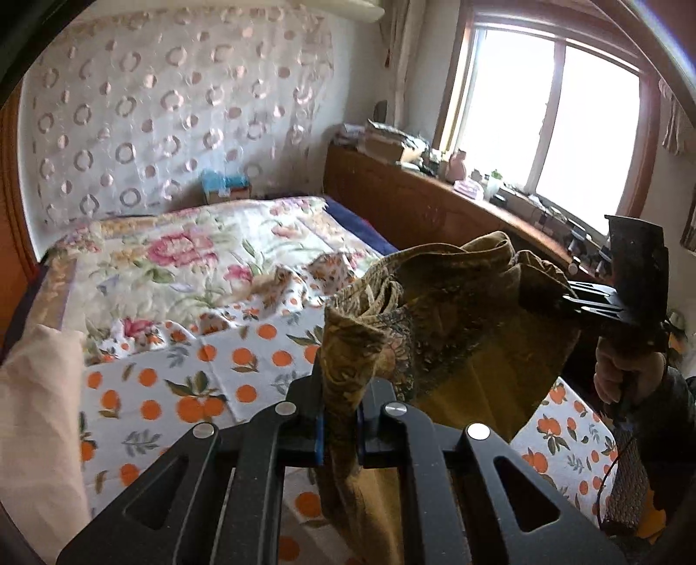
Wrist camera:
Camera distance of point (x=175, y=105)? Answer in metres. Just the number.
1.12
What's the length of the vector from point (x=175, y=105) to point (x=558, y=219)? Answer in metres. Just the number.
2.35
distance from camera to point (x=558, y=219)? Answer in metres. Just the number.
1.09
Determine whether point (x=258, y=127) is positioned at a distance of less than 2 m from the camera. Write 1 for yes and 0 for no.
1
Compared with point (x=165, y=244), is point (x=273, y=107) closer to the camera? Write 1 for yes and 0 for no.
0
